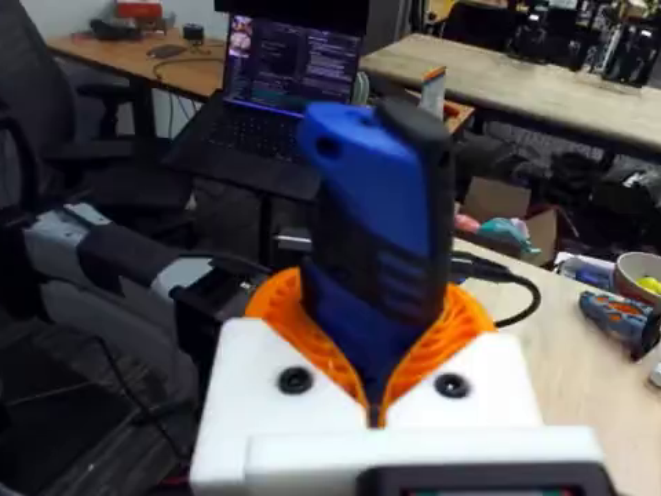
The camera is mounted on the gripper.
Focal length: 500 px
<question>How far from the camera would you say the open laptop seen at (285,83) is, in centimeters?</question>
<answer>Approx. 110.0 cm.</answer>
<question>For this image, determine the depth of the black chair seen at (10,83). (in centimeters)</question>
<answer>Approx. 139.7 cm.</answer>
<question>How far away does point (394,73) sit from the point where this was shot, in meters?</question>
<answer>Approx. 1.984 m.</answer>
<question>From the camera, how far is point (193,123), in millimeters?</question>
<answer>Approx. 1106 mm.</answer>
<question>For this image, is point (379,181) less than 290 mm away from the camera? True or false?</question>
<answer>True.</answer>
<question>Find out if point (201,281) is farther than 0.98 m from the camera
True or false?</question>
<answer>False.</answer>
